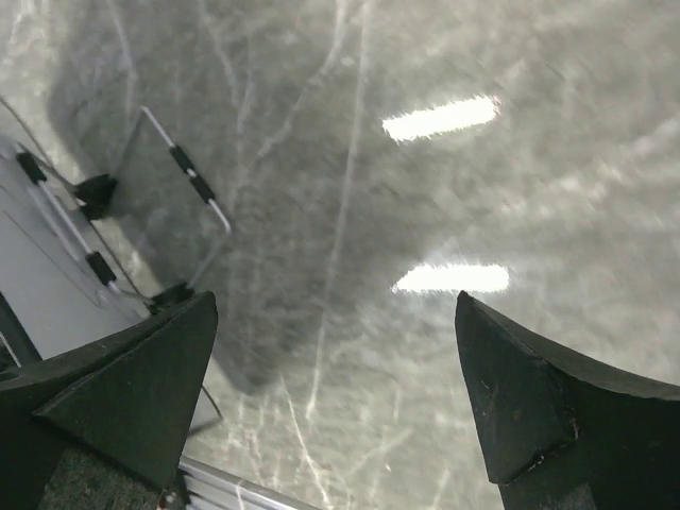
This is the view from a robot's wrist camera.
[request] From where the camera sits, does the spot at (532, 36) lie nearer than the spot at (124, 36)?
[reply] yes
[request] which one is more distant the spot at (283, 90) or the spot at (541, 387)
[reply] the spot at (283, 90)
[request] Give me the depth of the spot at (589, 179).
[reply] 216 mm
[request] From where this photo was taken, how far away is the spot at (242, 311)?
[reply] 392 mm
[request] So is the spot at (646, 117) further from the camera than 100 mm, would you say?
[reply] yes
